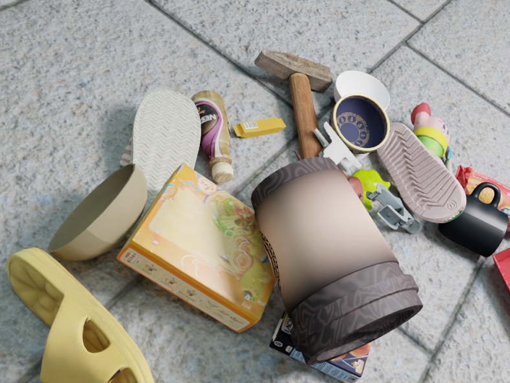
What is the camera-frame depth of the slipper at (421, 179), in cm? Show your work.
Edge pixels: (390, 124), (460, 213)
Physical size across the line of sight ≈ 20.3 cm
Apparent size = √((460 − 390)² + (213 − 124)²) = 113 px
Focal length ≈ 600 px
Depth = focal length × physical size / apparent size = 600 × 20.3 / 113 = 107.8 cm
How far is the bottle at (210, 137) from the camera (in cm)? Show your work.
Edge pixels: (206, 90), (223, 183)
Physical size across the line of sight ≈ 15.5 cm
Apparent size = √((223 − 206)² + (183 − 90)²) = 95 px
Depth = focal length × physical size / apparent size = 600 × 15.5 / 95 = 97.9 cm
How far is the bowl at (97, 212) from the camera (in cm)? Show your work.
Edge pixels: (142, 170), (60, 259)
Physical size across the line of sight ≈ 15.9 cm
Apparent size = √((142 − 60)² + (259 − 170)²) = 121 px
Depth = focal length × physical size / apparent size = 600 × 15.9 / 121 = 78.8 cm
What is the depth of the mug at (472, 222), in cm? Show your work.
Edge pixels: (498, 189), (450, 240)
Physical size across the line of sight ≈ 12.3 cm
Apparent size = √((498 − 450)² + (240 − 189)²) = 70 px
Depth = focal length × physical size / apparent size = 600 × 12.3 / 70 = 105.4 cm
